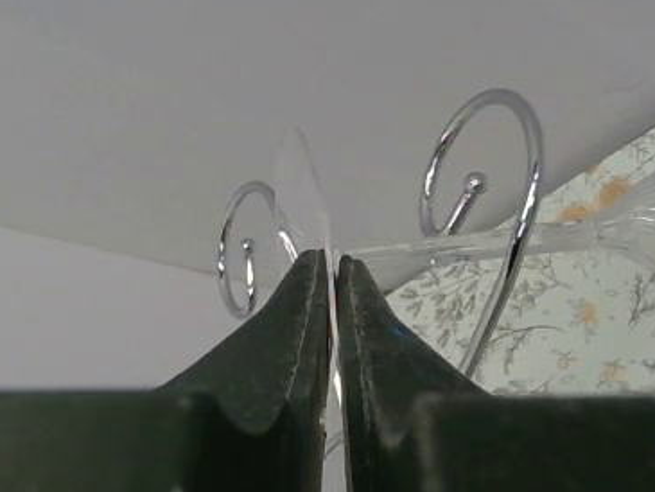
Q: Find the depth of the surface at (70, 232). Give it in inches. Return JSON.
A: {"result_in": 22.2}
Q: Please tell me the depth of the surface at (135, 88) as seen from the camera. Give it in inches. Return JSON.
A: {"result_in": 17.4}
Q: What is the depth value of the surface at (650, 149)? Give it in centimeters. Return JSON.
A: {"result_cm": 50.3}
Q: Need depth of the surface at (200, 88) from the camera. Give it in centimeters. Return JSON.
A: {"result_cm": 44.9}
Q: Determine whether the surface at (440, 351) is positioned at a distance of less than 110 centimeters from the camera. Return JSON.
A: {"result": true}
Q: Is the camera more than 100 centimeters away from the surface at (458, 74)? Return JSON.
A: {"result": false}
